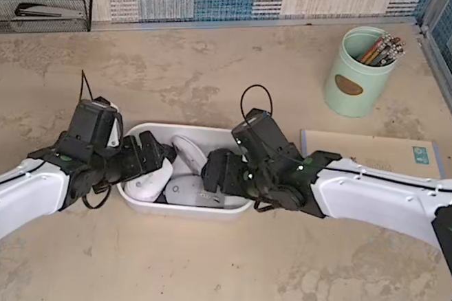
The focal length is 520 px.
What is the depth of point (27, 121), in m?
1.067
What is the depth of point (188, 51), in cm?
119.1
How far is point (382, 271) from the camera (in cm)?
86.6
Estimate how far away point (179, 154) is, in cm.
97.6
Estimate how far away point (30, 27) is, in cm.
110.0
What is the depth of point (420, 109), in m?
1.071
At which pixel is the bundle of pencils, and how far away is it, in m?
(386, 49), 0.940 m
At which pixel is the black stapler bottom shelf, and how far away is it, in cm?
(43, 10), 111.2 cm
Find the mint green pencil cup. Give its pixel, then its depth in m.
(353, 87), 0.994 m
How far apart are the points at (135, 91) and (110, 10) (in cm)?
23.0
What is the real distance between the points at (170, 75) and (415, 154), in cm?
51.0
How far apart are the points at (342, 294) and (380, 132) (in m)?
0.339
